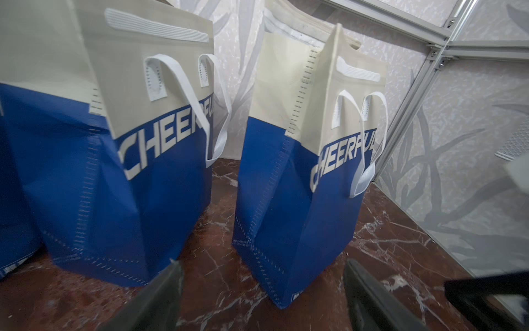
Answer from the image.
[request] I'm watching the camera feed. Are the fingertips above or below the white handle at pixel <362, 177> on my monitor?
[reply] below
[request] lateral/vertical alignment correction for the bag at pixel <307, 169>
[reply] right: 3.8 cm / up: 1.4 cm
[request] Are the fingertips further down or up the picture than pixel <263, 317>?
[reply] up
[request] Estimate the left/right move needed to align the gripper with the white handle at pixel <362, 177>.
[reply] right: 11.2 cm
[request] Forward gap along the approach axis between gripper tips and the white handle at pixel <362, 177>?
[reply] 11.8 cm
